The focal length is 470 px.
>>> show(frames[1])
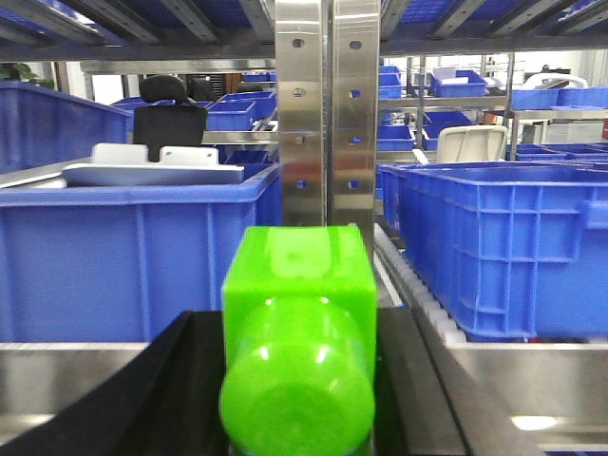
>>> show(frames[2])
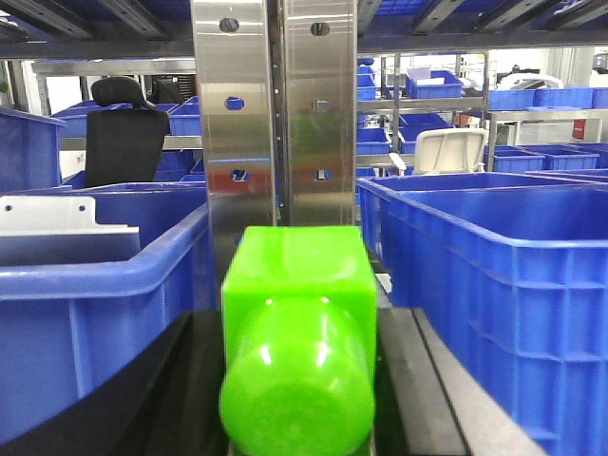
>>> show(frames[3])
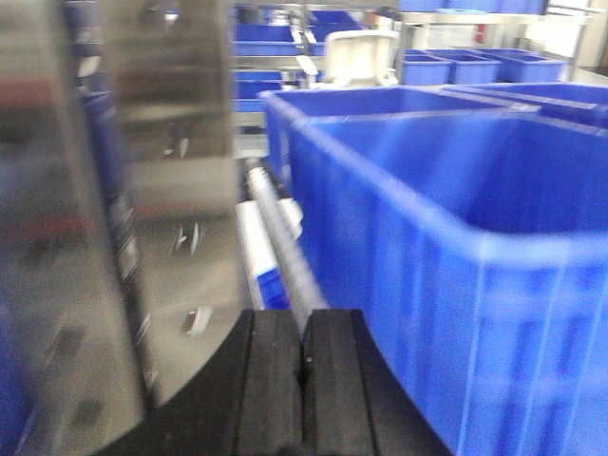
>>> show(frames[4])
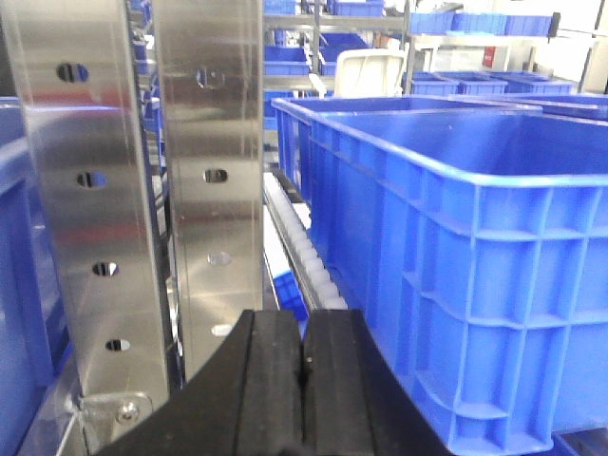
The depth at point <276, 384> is 8.3 cm.
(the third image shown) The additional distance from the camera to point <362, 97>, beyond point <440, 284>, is 82.4 cm.
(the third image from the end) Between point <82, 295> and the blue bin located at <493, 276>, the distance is 26.6 cm.
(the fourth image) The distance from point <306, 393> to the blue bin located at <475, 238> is 17.9 cm.
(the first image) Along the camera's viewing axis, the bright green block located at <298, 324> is 8.2 cm out.
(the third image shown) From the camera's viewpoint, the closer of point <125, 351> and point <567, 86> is point <125, 351>.
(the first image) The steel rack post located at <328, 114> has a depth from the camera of 51.1 cm.
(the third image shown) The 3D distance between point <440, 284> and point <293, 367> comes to 16.5 cm.
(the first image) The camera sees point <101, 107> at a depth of 106.6 cm.
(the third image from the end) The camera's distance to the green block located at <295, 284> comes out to 9.0 cm.
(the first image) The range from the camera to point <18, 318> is 45.7 cm.
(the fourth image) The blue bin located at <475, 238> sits 23.6 cm from the camera.
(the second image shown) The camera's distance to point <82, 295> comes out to 23.1 cm.
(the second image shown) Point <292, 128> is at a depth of 31.5 cm.
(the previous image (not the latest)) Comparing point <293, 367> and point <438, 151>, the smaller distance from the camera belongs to point <293, 367>.
